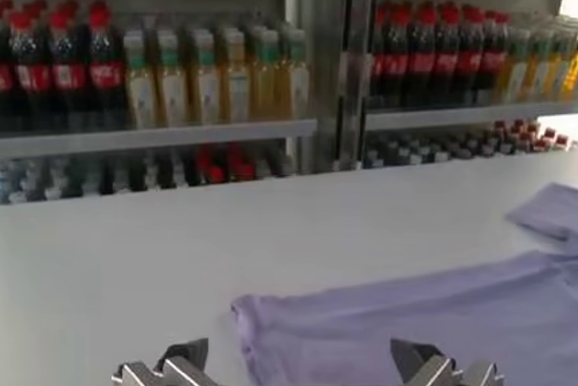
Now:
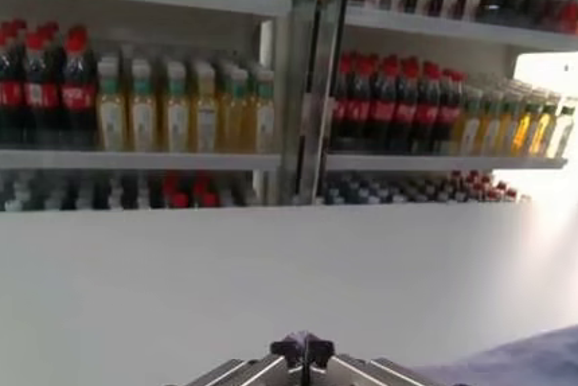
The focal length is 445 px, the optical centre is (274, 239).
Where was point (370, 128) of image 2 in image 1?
[409, 82]
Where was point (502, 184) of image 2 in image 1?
[550, 132]
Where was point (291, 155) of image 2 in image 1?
[328, 118]
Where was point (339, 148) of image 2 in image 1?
[377, 107]
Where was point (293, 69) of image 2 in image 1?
[323, 25]
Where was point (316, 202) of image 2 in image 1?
[356, 166]
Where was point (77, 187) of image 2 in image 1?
[112, 169]
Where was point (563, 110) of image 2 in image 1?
out of view
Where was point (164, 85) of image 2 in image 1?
[193, 54]
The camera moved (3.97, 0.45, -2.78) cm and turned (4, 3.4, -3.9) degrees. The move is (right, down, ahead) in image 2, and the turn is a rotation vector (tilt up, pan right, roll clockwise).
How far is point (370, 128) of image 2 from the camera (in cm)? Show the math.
Match in image 1: (409, 82)
Lens distortion: small
With the camera's turn undone = (409, 82) rotated by (-4, -3.4, 3.9) degrees = (387, 127)
Disparity in x = 387 - 370 = 17 px
Pixels from centre = 387 - 274 = 113 px
Depth = (focal length * move right - pixels from centre * move ahead) / disparity = (445 * 3.97 - 113 * (-2.78)) / 17 = (1766.65 - (-314.14)) / 17 = 2080.79 / 17 = 122.4 cm
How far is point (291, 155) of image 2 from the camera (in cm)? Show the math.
Match in image 1: (328, 118)
Lens distortion: small
With the camera's turn undone = (328, 118) rotated by (-4, -3.4, 3.9) degrees = (308, 154)
Disparity in x = 308 - 291 = 17 px
Pixels from centre = 308 - 274 = 34 px
Depth = (focal length * move right - pixels from centre * move ahead) / disparity = (445 * 3.97 - 34 * (-2.78)) / 17 = (1766.65 - (-94.52)) / 17 = 1861.17 / 17 = 109.5 cm
